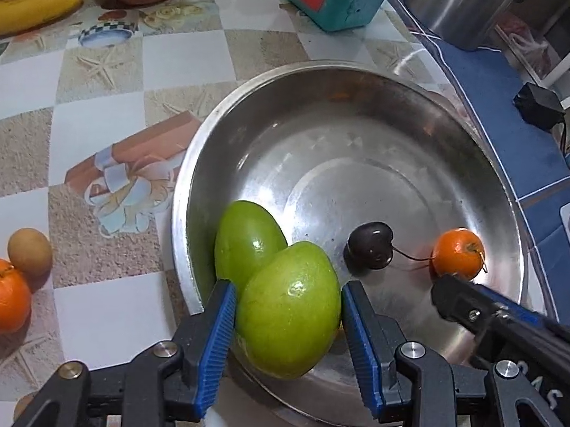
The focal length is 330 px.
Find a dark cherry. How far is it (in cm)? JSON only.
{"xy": [368, 246], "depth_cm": 17.4}
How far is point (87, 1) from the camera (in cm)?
22.7
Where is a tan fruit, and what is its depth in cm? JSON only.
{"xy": [29, 251], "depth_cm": 12.4}
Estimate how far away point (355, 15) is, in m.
0.26
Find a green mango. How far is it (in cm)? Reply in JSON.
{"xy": [248, 243], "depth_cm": 14.6}
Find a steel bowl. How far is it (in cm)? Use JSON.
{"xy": [480, 158], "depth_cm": 21.6}
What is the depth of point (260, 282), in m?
0.11
